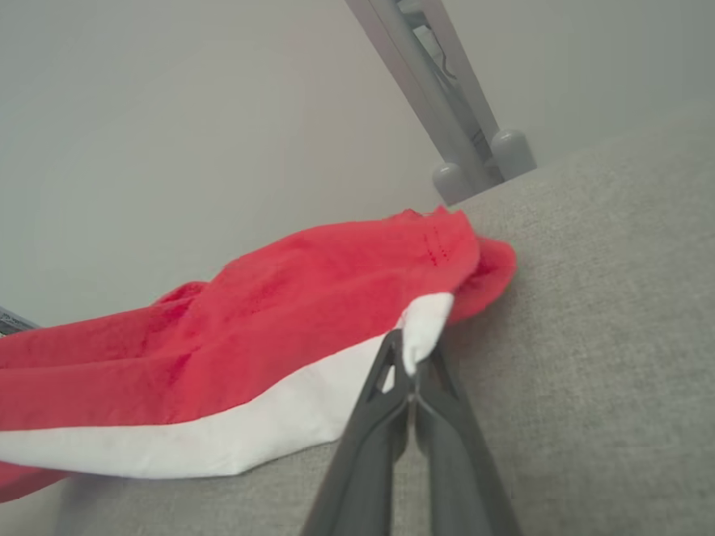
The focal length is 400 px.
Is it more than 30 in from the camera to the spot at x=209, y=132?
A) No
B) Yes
A)
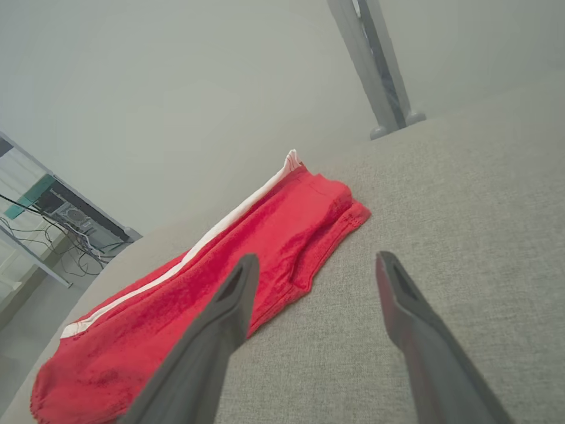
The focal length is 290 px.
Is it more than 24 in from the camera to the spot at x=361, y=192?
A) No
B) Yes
A)
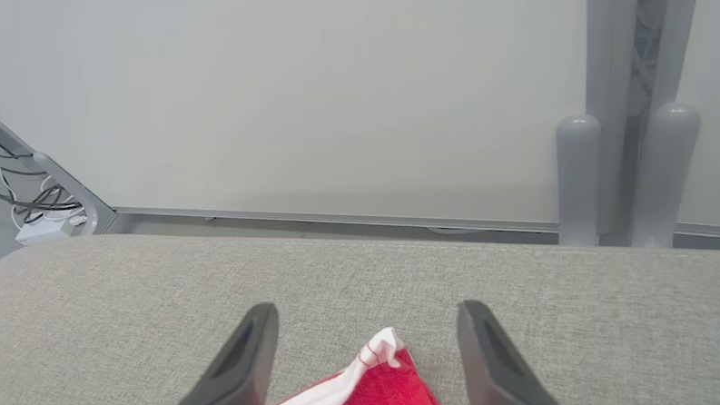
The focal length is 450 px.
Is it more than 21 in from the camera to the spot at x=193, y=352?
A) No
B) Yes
A)
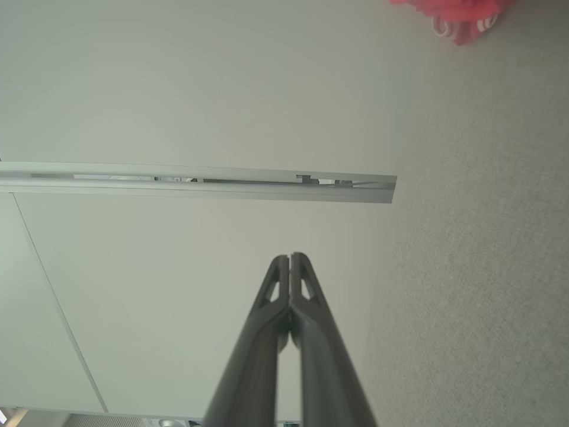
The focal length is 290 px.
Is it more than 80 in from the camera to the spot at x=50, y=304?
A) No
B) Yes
A)
